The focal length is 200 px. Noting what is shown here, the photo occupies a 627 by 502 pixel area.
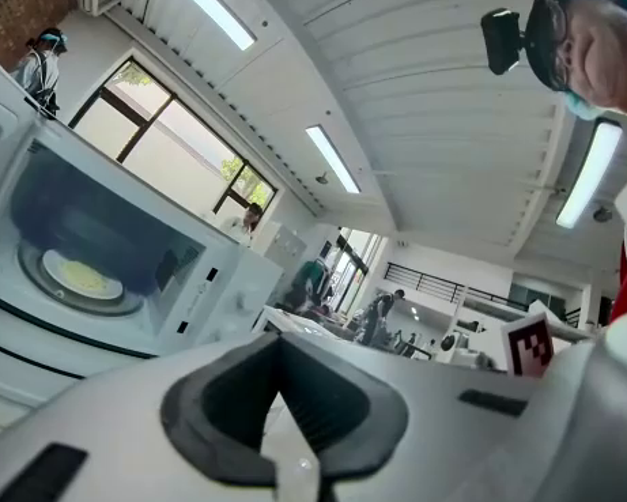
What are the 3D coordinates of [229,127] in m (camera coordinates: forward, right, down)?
(2.767, -1.307, -2.007)

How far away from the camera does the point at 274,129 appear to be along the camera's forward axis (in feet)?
9.13

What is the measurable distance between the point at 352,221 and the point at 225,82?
3.39 metres

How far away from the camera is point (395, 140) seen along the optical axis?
2.10 m

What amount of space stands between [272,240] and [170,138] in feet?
7.65

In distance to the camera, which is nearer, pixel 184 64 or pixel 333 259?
pixel 184 64

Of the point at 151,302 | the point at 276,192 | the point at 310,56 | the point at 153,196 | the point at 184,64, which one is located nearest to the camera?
the point at 153,196

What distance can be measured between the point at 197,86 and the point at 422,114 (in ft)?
9.57

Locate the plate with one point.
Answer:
[80, 278]

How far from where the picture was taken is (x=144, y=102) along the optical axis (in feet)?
6.10

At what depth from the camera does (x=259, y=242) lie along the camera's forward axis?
11.485 ft

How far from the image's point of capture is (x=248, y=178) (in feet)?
11.29

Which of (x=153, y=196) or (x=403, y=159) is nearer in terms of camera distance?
(x=153, y=196)

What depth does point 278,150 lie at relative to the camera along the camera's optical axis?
326.6 cm

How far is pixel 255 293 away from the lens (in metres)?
0.31

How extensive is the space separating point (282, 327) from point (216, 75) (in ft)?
10.26

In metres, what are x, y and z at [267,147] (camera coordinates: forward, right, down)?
(3.241, -0.767, -1.809)

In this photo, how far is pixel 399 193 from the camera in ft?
9.72
